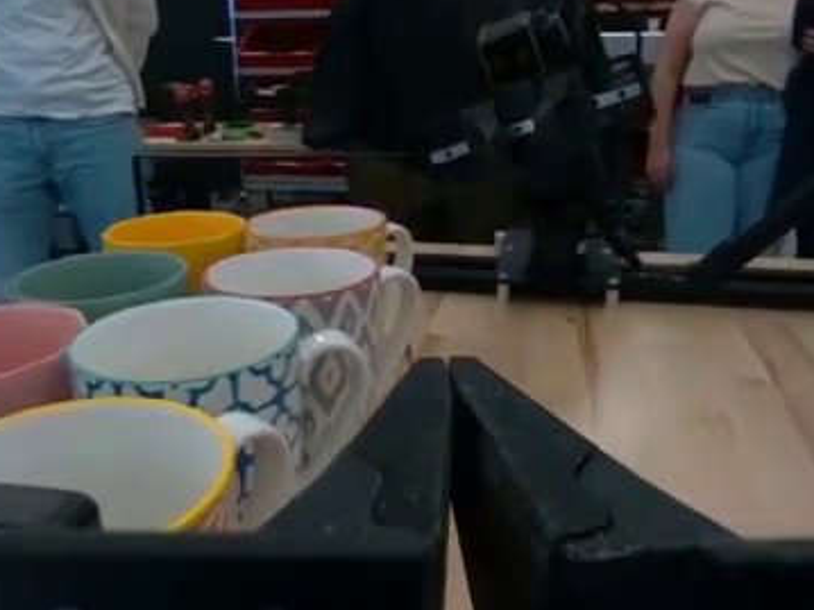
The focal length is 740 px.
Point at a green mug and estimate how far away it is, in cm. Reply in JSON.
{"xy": [96, 277], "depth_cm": 40.7}
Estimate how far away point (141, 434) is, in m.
0.216
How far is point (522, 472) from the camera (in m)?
0.070
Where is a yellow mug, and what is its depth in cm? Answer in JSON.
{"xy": [200, 239], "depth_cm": 44.8}
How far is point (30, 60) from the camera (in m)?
1.584
